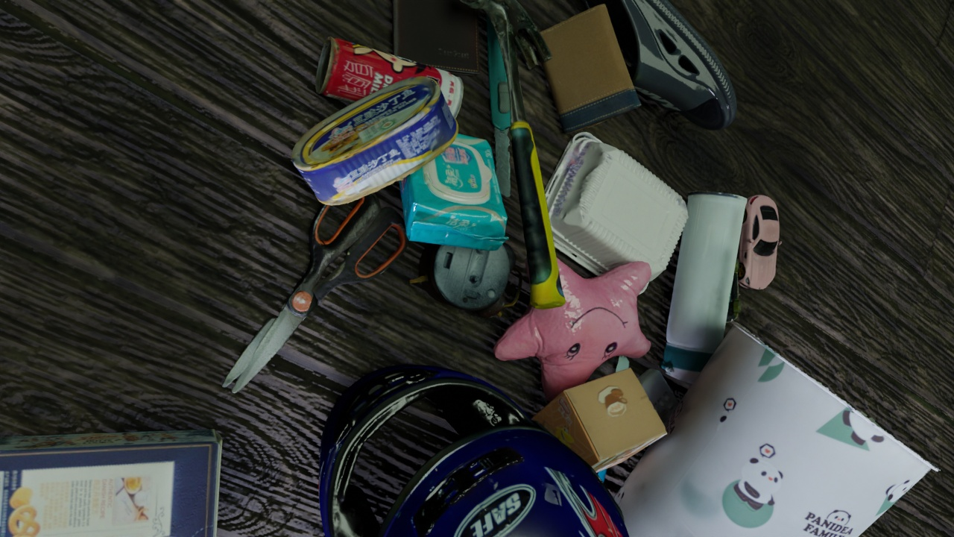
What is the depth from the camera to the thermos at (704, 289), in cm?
80.8
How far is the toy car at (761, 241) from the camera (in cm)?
87.8
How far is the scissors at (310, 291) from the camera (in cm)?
64.2
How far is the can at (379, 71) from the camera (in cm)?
65.5
